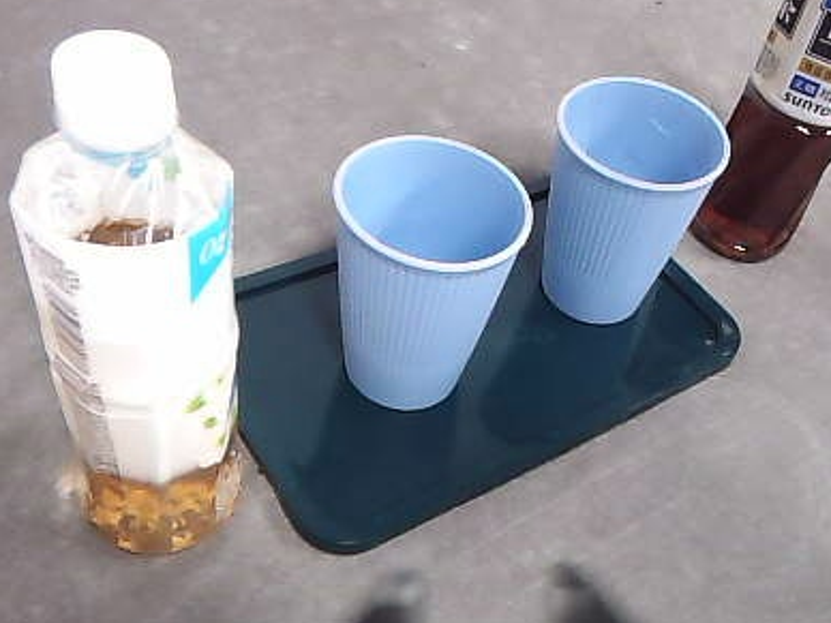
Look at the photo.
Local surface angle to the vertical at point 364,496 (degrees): 89
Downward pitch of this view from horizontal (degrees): 47
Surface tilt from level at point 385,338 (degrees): 83
